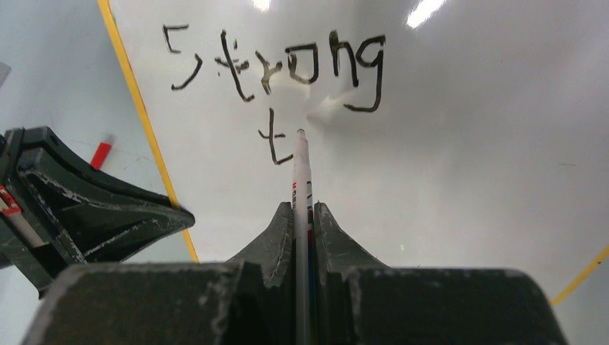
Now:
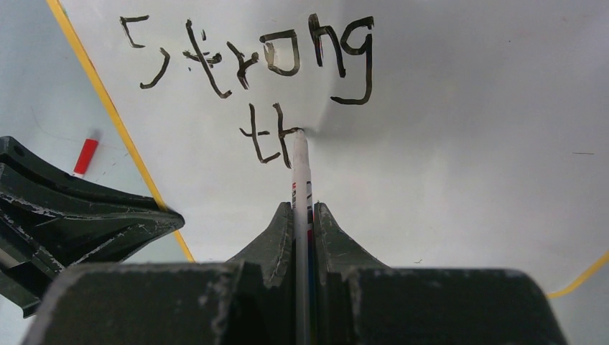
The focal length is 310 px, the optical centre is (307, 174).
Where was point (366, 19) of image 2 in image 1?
[379, 37]
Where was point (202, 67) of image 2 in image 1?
[231, 72]
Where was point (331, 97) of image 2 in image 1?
[344, 104]
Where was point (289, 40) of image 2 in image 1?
[311, 52]
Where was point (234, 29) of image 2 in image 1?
[263, 40]
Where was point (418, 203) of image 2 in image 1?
[418, 208]
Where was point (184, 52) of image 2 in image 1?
[215, 59]
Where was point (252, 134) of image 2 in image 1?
[269, 137]
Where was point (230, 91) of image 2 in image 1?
[253, 96]
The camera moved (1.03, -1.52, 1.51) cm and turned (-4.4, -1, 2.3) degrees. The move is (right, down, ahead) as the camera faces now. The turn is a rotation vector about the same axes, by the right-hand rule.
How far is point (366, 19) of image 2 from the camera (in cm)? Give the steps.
In image 1: (379, 37)
Lens distortion: small
With the camera's turn undone = (379, 37) rotated by (4.4, 1, -2.3) degrees = (381, 4)
Parallax in x = 381 − 366 = 15 px
Pixels from centre = 381 − 307 = 74 px
Depth = (focal length × move right − pixels from centre × move ahead) ÷ parallax = (310 × 1.03 − 74 × 1.51) ÷ 15 = (319.3 − 111.74) ÷ 15 = 207.56 ÷ 15 = 13.8 cm
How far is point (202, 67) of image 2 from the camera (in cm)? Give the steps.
In image 1: (231, 72)
Lens distortion: small
With the camera's turn undone = (231, 72) rotated by (4.4, 1, -2.3) degrees = (230, 49)
Parallax in x = 230 − 202 = 28 px
Pixels from centre = 230 − 307 = -77 px
Depth = (focal length × move right − pixels from centre × move ahead) ÷ parallax = (310 × 1.03 − (-77) × 1.51) ÷ 28 = (319.3 − (-116.27)) ÷ 28 = 435.57 ÷ 28 = 15.6 cm
